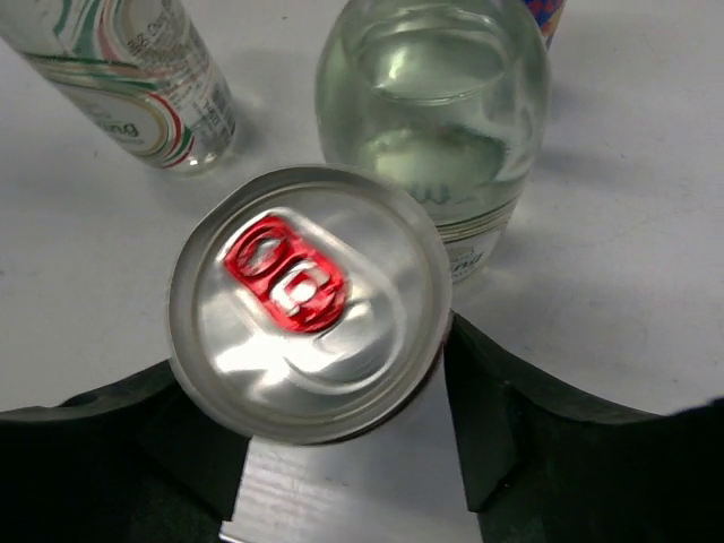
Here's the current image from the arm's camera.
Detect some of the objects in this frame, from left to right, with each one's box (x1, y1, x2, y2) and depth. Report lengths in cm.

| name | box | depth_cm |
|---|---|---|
| clear glass bottle | [0, 0, 235, 172] | 17.4 |
| clear glass bottle | [316, 0, 551, 279] | 9.6 |

